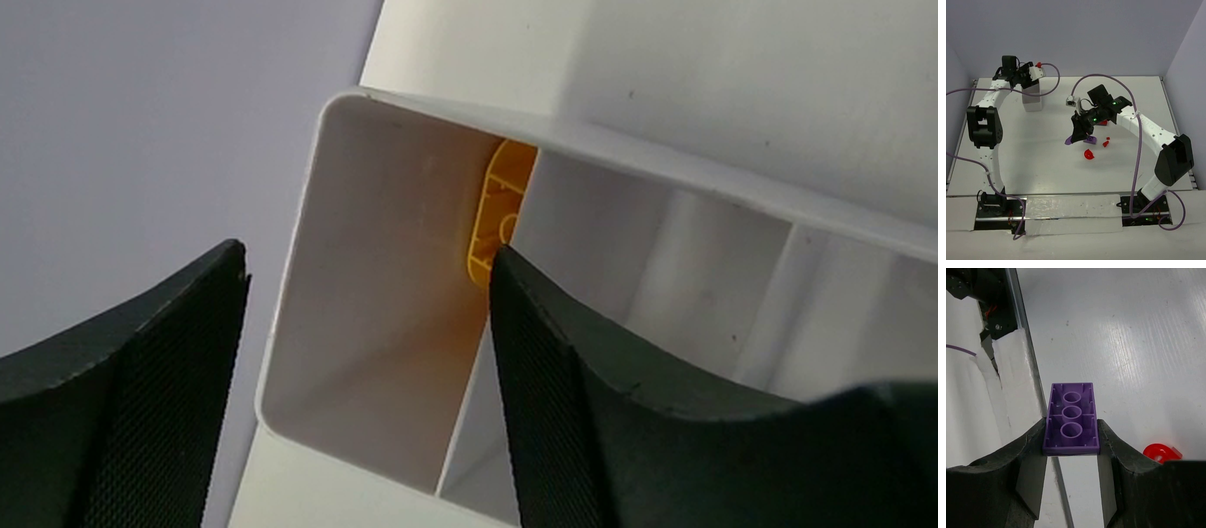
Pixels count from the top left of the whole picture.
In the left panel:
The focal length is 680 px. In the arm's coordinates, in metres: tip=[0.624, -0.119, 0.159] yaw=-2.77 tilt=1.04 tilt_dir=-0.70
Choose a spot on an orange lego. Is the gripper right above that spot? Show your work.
Orange lego: pixel (498, 210)
Spot straight below the gripper: (616, 218)
Error right in the picture ≈ -0.017 m
Error up in the picture ≈ 0.006 m
Picture right, in the arm's axes = (cos(yaw), sin(yaw)) = (cos(-2.77), sin(-2.77)) = (-0.932, -0.363)
Picture up, in the arm's axes = (-sin(yaw), cos(yaw)) = (0.363, -0.932)
Move = error right × picture right + error up × picture up = -0.017 × (-0.932, -0.363) + 0.006 × (0.363, -0.932) = (0.018, 0.001) m
New position = tip + move = (0.624, -0.119) + (0.018, 0.001) = (0.642, -0.118) m
Distance to move = √(0.018² + 0.001²) = 0.018 m
Lined up (within 0.02 m)? 0.018 < 0.02, so yes
